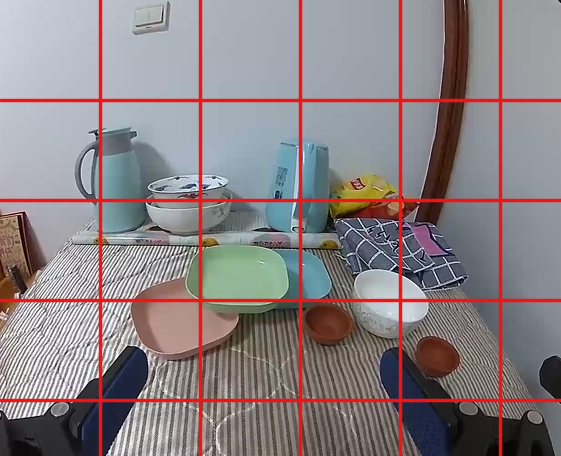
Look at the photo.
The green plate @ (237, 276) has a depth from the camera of 17 inches.
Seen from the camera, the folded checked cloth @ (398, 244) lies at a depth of 22 inches.
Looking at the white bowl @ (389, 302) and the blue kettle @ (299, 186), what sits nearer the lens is the white bowl.
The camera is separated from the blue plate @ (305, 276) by 19 inches.
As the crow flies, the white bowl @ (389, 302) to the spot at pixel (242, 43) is 26 inches.
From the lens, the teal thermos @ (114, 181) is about 21 inches away.
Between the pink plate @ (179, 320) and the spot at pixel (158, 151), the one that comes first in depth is the pink plate @ (179, 320).
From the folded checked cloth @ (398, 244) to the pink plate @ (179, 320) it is 18 inches.
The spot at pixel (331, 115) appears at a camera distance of 27 inches.
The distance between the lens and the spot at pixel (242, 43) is 22 inches.
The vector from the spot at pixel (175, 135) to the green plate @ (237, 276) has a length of 17 inches.
